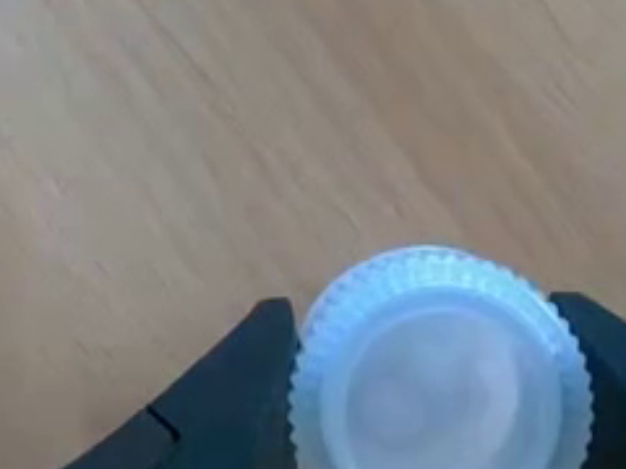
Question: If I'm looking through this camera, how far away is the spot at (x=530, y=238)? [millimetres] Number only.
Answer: 157

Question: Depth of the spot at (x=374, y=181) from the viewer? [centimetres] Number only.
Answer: 15.6

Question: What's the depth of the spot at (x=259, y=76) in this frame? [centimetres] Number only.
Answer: 15.6

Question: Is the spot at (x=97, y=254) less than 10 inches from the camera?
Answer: Yes.

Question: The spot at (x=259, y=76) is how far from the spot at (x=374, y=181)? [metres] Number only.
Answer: 0.029

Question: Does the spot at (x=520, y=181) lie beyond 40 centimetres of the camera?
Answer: No.

